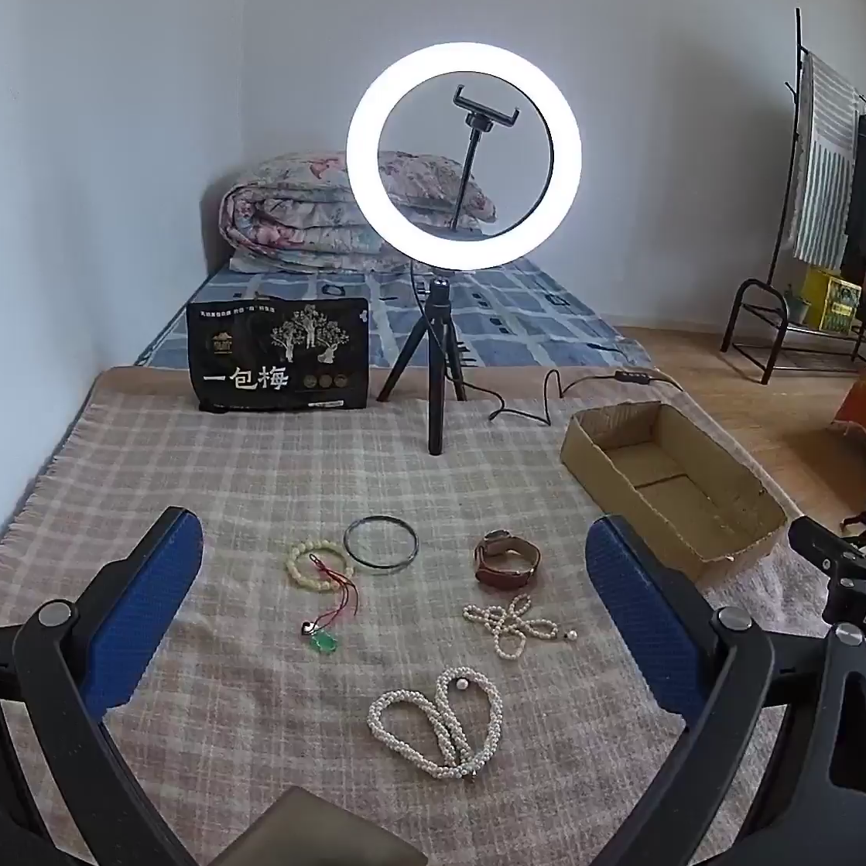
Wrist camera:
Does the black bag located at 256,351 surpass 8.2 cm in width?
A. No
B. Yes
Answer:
B
